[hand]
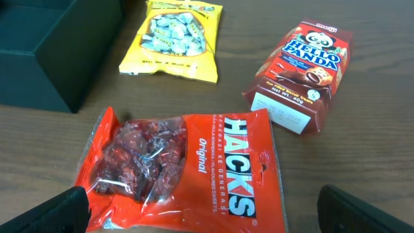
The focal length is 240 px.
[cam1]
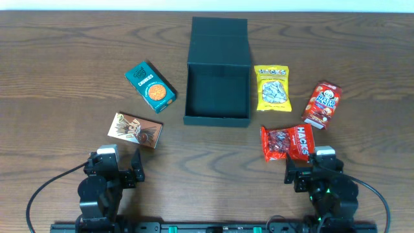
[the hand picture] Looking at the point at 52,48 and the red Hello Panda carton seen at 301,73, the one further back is the red Hello Panda carton seen at 301,73.
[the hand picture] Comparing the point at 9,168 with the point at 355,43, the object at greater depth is the point at 355,43.
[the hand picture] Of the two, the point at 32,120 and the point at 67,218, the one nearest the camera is the point at 67,218.
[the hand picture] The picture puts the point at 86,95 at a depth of 256 mm.
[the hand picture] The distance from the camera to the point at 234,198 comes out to 176 mm.
